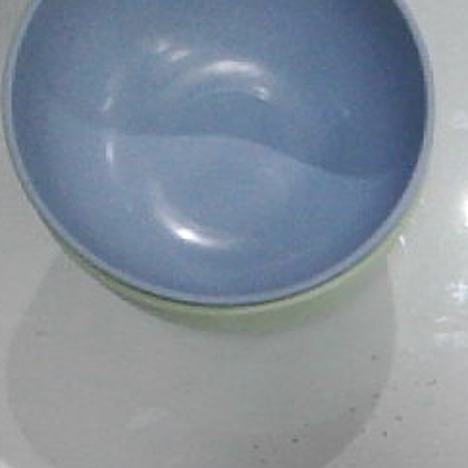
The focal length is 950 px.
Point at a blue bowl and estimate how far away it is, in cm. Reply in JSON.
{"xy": [216, 89], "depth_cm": 35.3}
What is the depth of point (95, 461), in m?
0.332
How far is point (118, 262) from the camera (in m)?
0.319
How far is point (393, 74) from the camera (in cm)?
32.3
